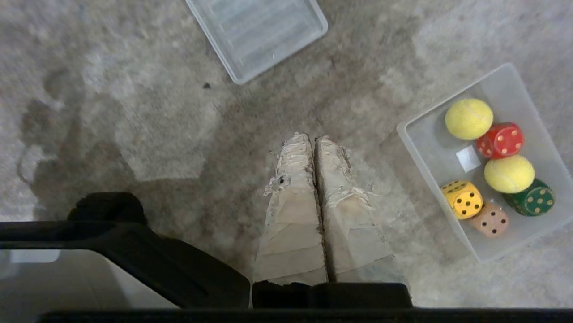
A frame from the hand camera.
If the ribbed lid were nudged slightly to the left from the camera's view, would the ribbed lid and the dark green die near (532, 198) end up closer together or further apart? further apart
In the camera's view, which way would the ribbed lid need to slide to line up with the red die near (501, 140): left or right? right
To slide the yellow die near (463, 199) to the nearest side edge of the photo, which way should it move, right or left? right
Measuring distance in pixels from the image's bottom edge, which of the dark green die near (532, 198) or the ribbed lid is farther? the ribbed lid
